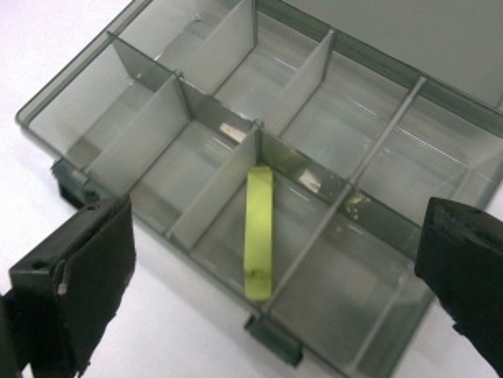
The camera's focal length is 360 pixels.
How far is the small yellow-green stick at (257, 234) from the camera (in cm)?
17.3
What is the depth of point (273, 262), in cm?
17.8
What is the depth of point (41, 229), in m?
0.192
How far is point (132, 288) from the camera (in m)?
0.179
